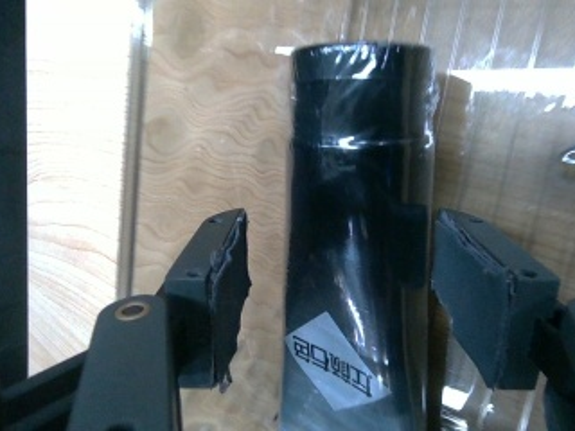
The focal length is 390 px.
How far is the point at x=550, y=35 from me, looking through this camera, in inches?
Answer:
3.9
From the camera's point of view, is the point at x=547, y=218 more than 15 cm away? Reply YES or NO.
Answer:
NO
